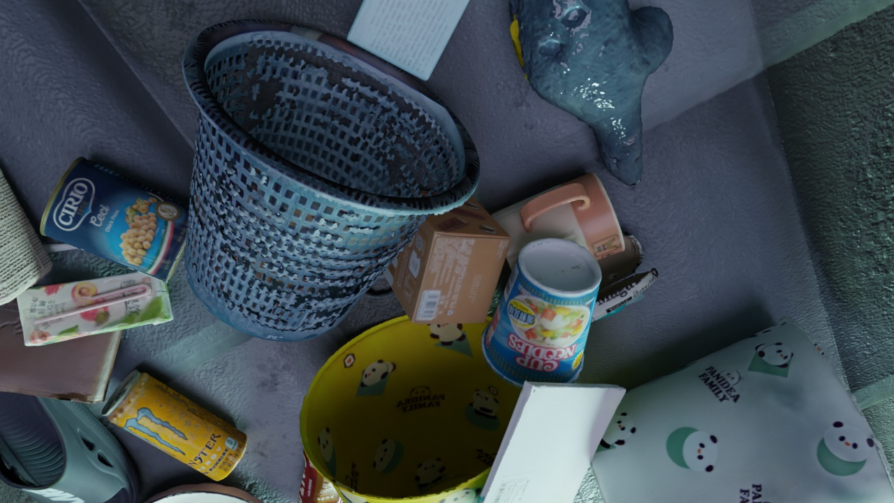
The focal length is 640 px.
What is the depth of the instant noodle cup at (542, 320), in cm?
56.3
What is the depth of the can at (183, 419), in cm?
69.5
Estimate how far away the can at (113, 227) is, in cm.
57.2
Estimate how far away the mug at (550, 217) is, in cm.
60.3
